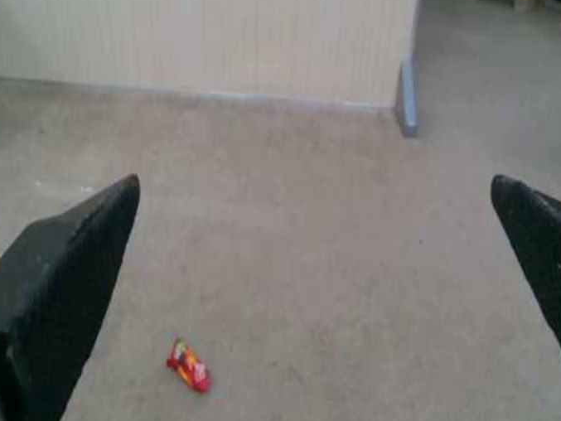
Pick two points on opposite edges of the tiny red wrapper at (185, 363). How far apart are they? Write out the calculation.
Real size ≈ 6.8 cm
Opposite edges: (171, 349), (209, 387)
Size in pixels = sqrt((209 - 171)^2 + (387 - 349)^2) = 54 px
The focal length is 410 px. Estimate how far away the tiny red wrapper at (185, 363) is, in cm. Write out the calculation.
Distance from the camera = focal length * real size / size in pixels = 410 * 6.8 / 54 = 51.6 cm
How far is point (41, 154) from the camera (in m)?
0.881
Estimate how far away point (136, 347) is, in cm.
54.0
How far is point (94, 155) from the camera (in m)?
0.890
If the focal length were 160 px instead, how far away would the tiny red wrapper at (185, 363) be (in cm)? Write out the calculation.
Distance from the camera = focal length * real size / size in pixels = 160 * 6.8 / 54 = 20.1 cm
